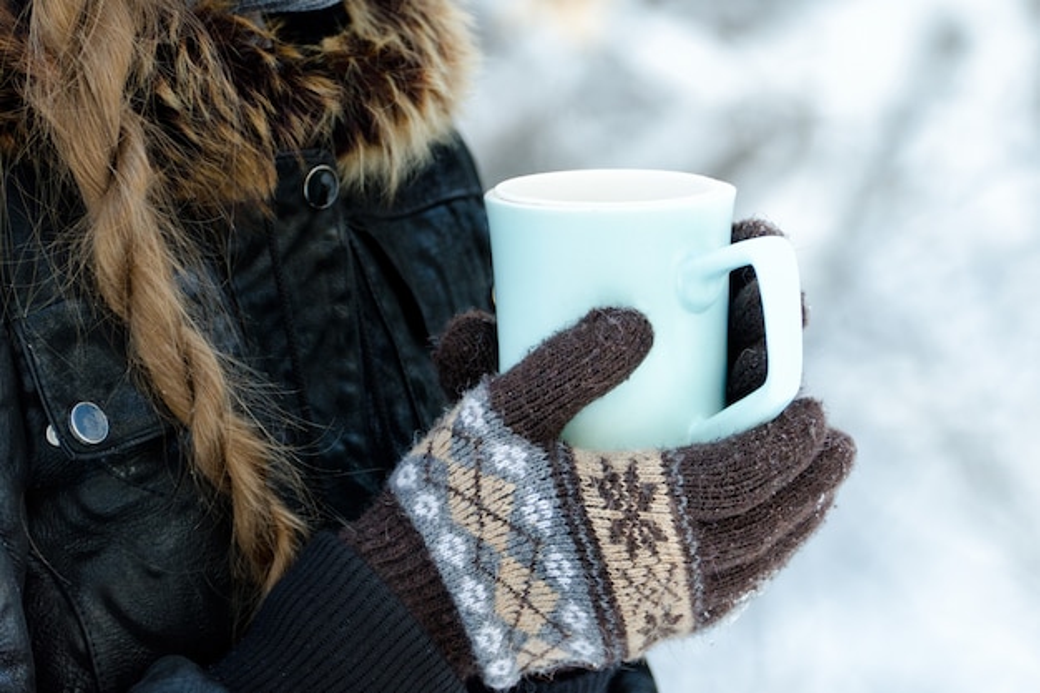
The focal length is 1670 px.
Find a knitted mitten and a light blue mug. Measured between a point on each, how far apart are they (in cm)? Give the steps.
Knitted mitten: at (587, 519), depth ≈ 56.2 cm
Light blue mug: at (645, 276), depth ≈ 55.1 cm
Offset across the image ≈ 8.4 cm
Depth offset = 56.2 - 55.1 = 1.1 cm
Total distance = √(offset across the image² + depth offset²) = √(8.4² + 1.1²) = 8.5 cm
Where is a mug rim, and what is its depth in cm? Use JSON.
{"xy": [608, 188], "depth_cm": 62.0}
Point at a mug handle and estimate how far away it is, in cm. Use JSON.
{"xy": [776, 319], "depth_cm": 54.5}
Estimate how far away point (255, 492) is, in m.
0.61
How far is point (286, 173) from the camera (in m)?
0.64
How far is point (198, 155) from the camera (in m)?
0.60
